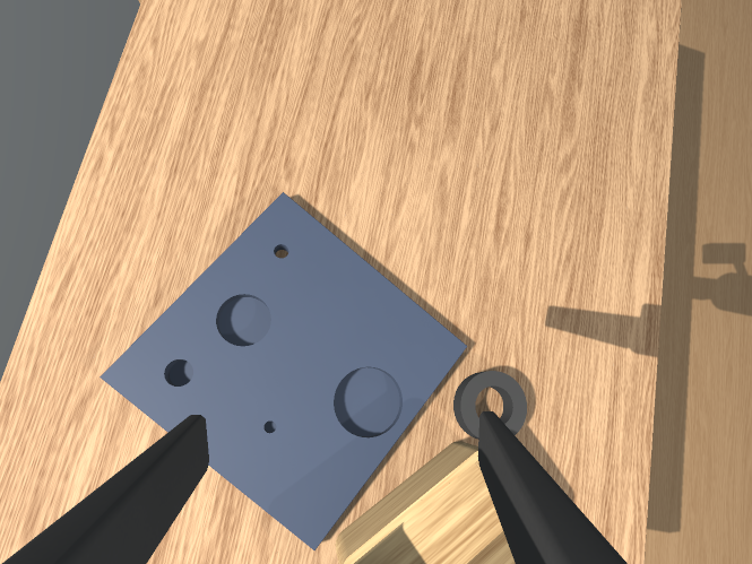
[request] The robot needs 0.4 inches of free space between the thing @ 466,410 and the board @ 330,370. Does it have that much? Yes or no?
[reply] yes
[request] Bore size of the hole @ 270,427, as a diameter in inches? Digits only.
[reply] 0.3
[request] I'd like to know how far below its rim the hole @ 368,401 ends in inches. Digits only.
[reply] 0.4
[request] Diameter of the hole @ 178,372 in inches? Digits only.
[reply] 0.8
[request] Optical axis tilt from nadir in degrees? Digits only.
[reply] 16
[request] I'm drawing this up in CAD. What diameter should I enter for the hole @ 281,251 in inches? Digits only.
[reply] 0.5
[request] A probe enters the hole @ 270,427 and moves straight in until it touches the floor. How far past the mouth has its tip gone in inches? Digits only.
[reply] 0.3
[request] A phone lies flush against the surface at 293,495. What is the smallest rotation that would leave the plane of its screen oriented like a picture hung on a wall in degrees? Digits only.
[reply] 90
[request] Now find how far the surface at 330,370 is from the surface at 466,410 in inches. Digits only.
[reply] 4.4
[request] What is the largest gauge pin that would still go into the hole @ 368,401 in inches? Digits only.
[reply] 2.1
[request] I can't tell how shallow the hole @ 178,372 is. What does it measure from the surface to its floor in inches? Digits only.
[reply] 0.5
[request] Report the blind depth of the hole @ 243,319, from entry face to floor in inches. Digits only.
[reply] 0.4
